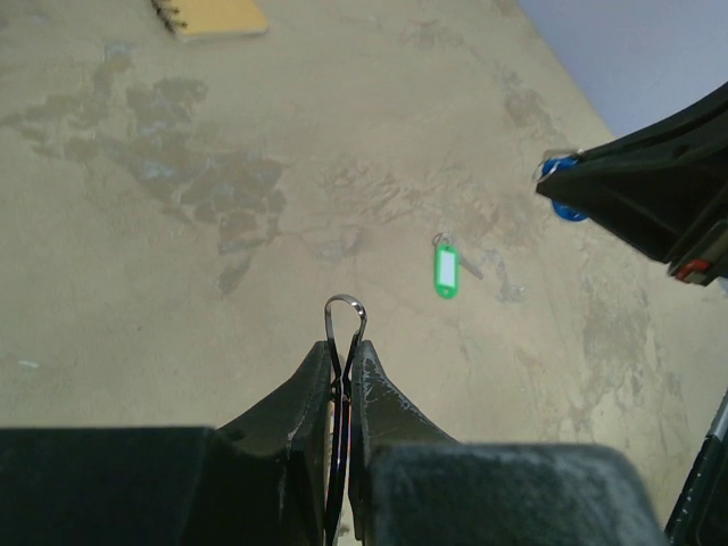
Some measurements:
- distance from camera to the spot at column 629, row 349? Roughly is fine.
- 453 mm
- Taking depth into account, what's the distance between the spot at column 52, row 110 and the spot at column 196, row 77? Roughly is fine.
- 102 mm
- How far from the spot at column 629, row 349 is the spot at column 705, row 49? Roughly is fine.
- 387 mm
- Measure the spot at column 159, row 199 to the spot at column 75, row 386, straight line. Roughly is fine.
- 125 mm
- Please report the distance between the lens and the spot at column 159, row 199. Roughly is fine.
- 290 mm
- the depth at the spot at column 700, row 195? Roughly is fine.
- 207 mm
